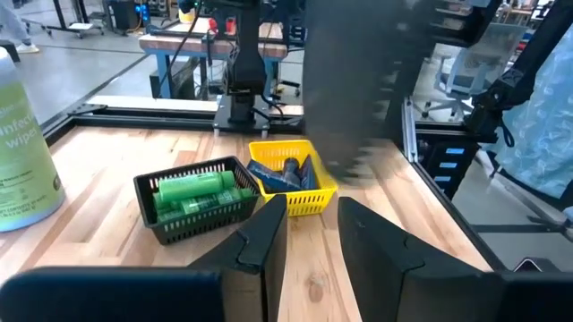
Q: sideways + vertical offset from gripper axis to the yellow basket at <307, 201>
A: 17 mm right; 143 mm down.
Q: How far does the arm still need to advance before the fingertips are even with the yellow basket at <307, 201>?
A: 286 mm.
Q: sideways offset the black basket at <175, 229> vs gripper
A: 153 mm left.
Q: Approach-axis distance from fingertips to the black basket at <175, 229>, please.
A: 218 mm.
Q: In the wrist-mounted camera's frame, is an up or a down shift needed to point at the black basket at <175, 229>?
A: Down.
